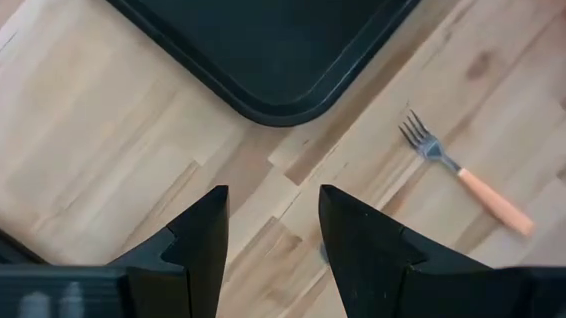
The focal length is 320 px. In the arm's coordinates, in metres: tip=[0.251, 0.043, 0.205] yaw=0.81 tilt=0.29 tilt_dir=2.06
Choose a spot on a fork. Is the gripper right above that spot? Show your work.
Fork: at (424, 142)
Spot straight below the gripper: (238, 148)
Gap right in the picture: about 0.202 m
Gap up in the picture: about 0.004 m
Picture right, in the arm's axes = (cos(yaw), sin(yaw)) = (cos(0.81), sin(0.81)) = (0.689, 0.724)
Picture up, in the arm's axes = (-sin(yaw), cos(yaw)) = (-0.724, 0.689)
Move = gap right * picture right + gap up * picture up = 0.202 * (0.689, 0.724) + 0.004 * (-0.724, 0.689) = (0.136, 0.149) m
Target = tip + move = (0.251, 0.043) + (0.136, 0.149) = (0.387, 0.192) m
Length of the move = sqrt(0.136^2 + 0.149^2) = 0.202 m
Lined up (within 0.02 m)? 0.202 >= 0.02, so no
